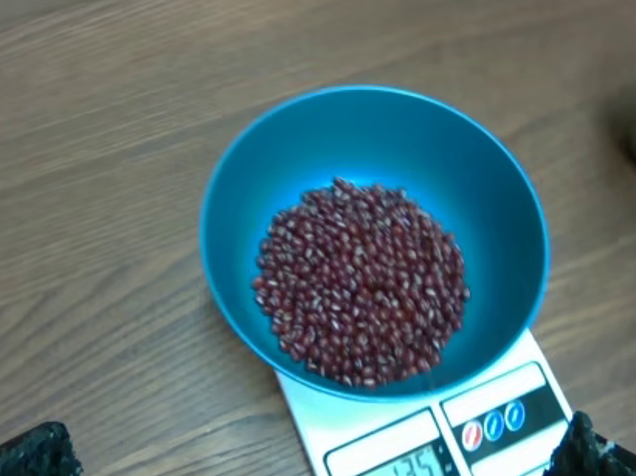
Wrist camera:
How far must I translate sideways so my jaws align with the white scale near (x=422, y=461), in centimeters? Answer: 5.6cm to the right
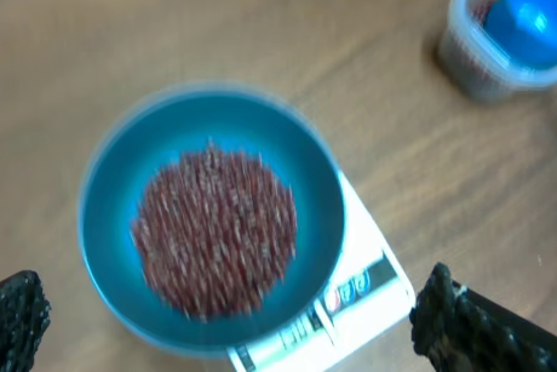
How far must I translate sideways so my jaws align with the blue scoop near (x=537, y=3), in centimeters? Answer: 28.8cm to the right
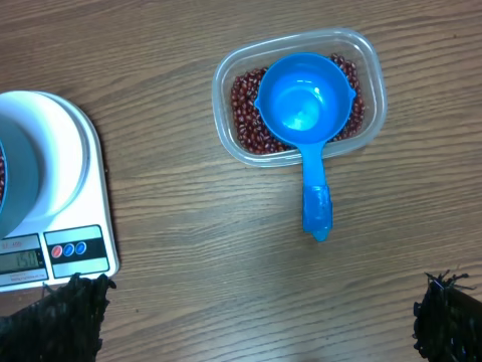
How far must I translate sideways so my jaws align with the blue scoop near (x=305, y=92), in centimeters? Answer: 3.9cm to the right
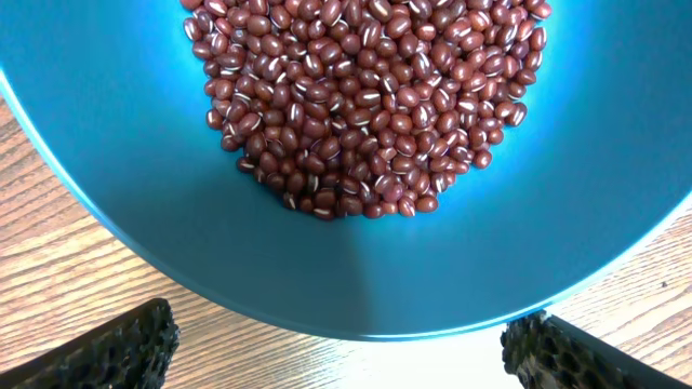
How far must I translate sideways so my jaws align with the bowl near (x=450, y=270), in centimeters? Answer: 3.1cm to the right
